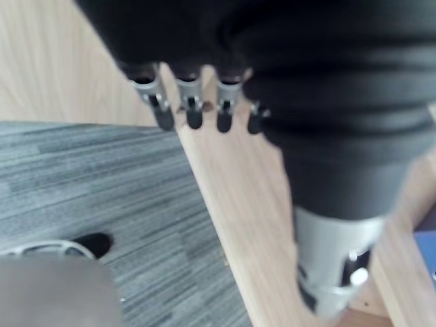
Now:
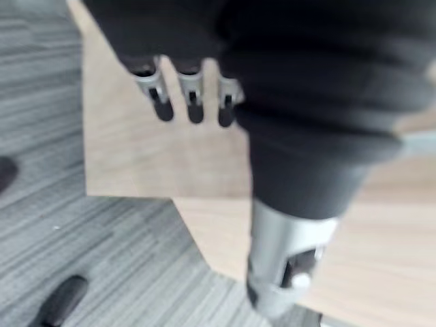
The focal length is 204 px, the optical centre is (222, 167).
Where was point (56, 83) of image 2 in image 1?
[149, 161]
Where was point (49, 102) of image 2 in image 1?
[141, 177]
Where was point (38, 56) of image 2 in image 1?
[140, 140]
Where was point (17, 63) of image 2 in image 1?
[123, 147]
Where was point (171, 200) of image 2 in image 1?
[234, 282]
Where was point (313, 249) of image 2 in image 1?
on the gripper
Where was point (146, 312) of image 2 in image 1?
out of view
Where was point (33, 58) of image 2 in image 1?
[135, 142]
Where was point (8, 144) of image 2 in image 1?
[102, 214]
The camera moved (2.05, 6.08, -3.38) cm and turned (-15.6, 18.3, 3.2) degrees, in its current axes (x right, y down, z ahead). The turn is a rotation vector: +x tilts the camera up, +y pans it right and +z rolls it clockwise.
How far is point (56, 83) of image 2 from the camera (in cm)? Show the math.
Match in image 1: (149, 161)
Lens distortion: small
Corrected for the turn = (149, 161) rotated by (15.6, -18.3, -3.2) degrees = (54, 103)
Disparity in y = 103 - 83 = 20 px
Pixels from centre = 103 - 167 = -64 px
Depth = (focal length * move down - pixels from centre * move ahead) / disparity = (204 * 6.08 - (-64) * (-3.38)) / 20 = (1240.32 - 216.32) / 20 = 1024 / 20 = 51.2 cm
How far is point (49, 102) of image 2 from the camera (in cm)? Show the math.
Match in image 1: (141, 177)
Lens distortion: small
Corrected for the turn = (141, 177) rotated by (15.6, -18.3, -3.2) degrees = (47, 124)
Disparity in y = 124 - 102 = 22 px
Pixels from centre = 124 - 167 = -43 px
Depth = (focal length * move down - pixels from centre * move ahead) / disparity = (204 * 6.08 - (-43) * (-3.38)) / 22 = (1240.32 - 145.34) / 22 = 1094.98 / 22 = 49.8 cm
